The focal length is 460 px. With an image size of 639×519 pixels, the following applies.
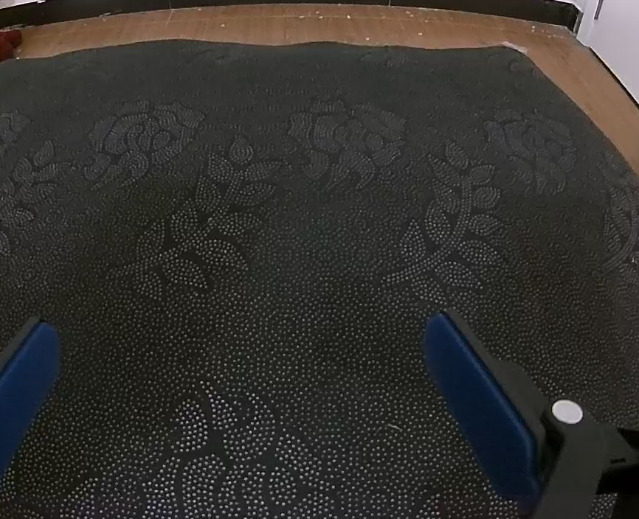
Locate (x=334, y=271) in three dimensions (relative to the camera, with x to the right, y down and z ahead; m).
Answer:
(0.009, 0.007, 0.264)

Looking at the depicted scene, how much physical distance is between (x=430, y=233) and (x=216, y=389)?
160 millimetres

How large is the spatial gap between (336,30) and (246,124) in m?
1.125

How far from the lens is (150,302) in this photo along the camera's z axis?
24.3 centimetres

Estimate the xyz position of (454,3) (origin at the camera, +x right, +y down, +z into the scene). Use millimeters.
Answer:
(527, -893, 1397)

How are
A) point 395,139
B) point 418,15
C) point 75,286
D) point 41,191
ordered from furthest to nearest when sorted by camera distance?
1. point 418,15
2. point 395,139
3. point 41,191
4. point 75,286

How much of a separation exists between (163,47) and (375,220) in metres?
0.291

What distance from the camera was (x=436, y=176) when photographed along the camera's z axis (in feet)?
1.028

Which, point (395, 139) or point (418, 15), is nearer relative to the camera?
point (395, 139)

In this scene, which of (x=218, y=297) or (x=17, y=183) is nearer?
(x=218, y=297)

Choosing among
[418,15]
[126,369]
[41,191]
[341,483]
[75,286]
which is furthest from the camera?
[418,15]

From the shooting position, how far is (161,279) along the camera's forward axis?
252 millimetres

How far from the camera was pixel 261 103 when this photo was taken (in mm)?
350

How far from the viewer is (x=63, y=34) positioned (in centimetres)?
125.8

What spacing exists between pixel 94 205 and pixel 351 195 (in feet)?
0.572

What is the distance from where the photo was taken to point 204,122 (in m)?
0.333

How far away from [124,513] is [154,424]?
0.050m

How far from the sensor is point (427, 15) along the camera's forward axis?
1382mm

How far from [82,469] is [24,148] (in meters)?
0.266

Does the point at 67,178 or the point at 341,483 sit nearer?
the point at 341,483

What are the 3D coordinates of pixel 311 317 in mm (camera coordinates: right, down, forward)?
(-4, 32, 246)

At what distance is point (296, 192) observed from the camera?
0.296m

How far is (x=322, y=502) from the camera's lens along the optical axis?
0.190 metres
